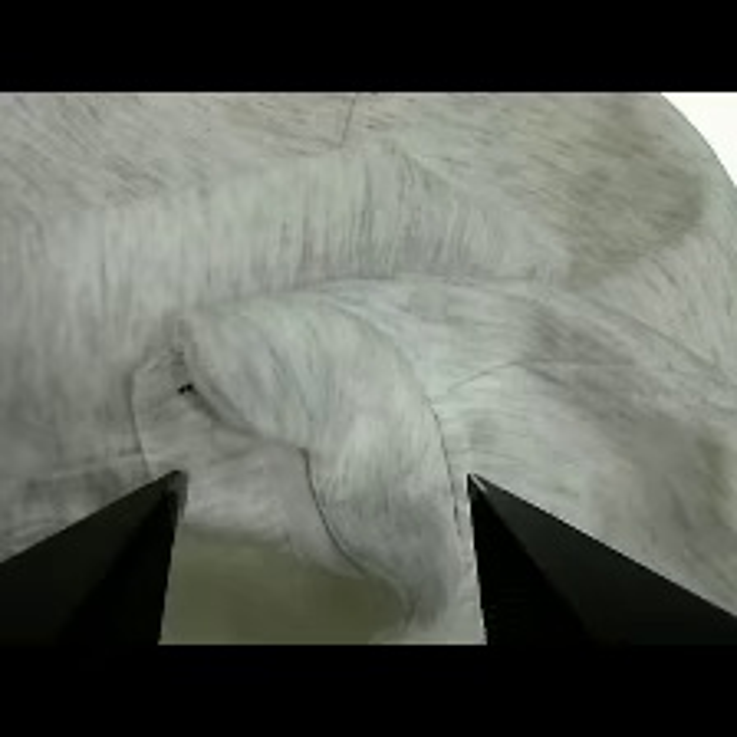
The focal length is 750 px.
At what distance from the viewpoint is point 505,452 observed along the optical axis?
10.93 inches

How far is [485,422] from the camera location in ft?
0.911

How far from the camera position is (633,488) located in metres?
0.285

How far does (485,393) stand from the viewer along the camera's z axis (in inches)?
10.95

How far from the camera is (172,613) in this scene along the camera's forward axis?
0.827 feet
